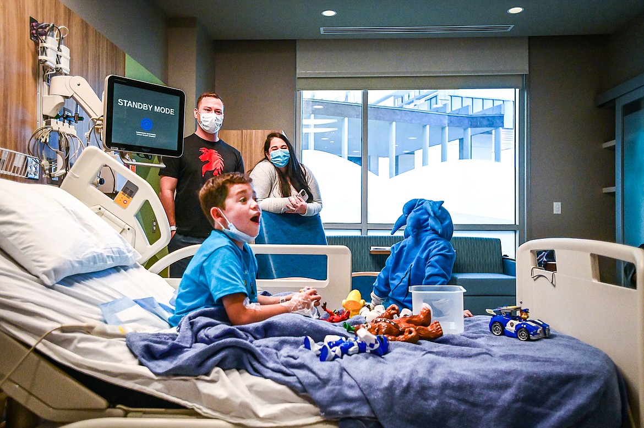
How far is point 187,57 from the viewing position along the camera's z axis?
170 inches

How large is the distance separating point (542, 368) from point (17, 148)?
230 centimetres

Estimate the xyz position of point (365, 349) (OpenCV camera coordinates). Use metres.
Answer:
(0.11, 0.35, 1.27)

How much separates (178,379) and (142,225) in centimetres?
240

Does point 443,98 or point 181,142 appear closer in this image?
point 181,142

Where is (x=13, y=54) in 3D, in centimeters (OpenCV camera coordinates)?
(-138, -71, 220)

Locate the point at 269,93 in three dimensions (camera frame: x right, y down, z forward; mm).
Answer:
(-532, -1217, 4969)

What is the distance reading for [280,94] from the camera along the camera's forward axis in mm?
4961

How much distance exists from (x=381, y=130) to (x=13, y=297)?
4281 mm

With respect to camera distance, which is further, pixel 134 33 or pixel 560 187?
pixel 560 187

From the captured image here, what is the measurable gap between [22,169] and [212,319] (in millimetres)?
1393

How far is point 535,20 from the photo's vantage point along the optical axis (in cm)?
432

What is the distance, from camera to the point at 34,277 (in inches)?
52.5

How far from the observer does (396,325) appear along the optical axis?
145 centimetres

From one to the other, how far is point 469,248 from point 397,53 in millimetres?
2039

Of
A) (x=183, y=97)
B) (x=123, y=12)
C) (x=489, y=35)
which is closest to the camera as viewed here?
(x=183, y=97)

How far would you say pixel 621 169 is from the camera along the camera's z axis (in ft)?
14.3

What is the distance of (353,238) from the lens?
4582 mm

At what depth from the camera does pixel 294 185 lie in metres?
2.90

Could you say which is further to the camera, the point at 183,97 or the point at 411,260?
the point at 411,260

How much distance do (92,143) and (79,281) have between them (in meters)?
1.69

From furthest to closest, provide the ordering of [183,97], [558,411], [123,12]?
1. [123,12]
2. [183,97]
3. [558,411]

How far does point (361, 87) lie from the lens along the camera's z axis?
495 centimetres
